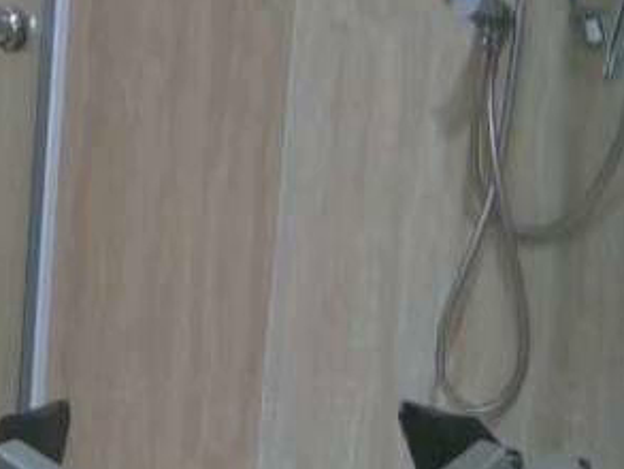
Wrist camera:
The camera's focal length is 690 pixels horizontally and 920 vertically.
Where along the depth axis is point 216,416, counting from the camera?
~118.9 cm
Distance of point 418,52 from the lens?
~113.2 cm
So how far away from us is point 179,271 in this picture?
~109.6 cm
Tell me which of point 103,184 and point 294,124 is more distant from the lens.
Point 294,124
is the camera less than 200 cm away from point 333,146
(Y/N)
Y
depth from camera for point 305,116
~124.0 cm
